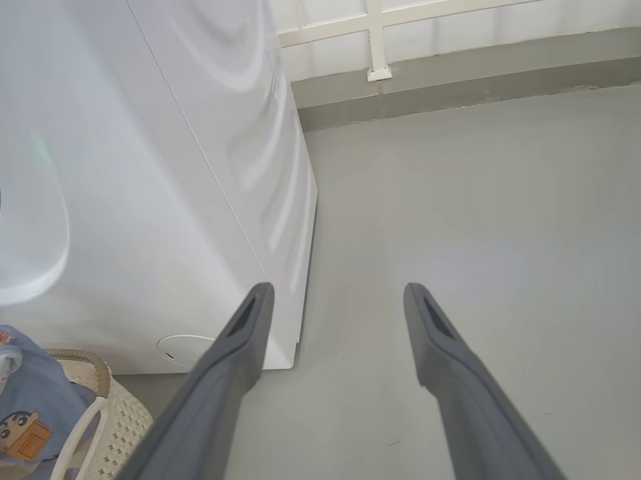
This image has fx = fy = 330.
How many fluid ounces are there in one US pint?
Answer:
16 US fluid ounces
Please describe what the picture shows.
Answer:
The picture shows two grey gripper fingers above a plain grey floor, with a large white appliance and a basket holding blue fabric on the left and a pale railing in the background.
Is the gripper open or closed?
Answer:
The gripper is open.
Is the gap between the camera and the spot at (x=502, y=66) smaller than 40 cm? (yes/no)
Answer:
no
What depth would a depth sensor at the camera report for the spot at (x=346, y=198)? I need it in cm. Tell me briefly.
Answer:
About 65.9 cm.
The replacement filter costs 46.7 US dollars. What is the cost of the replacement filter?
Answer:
The replacement filter costs 46.7 US dollars.
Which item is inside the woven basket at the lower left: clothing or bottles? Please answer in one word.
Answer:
Clothing
What is the depth value of the spot at (x=513, y=138)? I need it in cm. Tell me briefly.
Answer:
About 66.6 cm.
Report the depth value at the spot at (x=141, y=339). I need it in cm. Tell me briefly.
Answer:
Maybe 38.5 cm.
